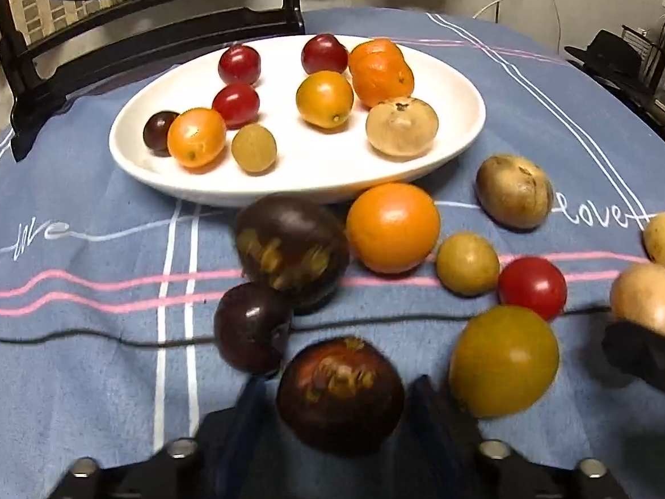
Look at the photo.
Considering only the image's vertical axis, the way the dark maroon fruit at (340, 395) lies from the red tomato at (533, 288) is down.
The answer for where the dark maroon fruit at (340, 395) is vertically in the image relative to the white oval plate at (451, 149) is down.
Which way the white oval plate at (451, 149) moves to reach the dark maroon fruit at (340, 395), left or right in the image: left.
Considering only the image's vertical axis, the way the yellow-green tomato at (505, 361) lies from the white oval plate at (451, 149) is down.
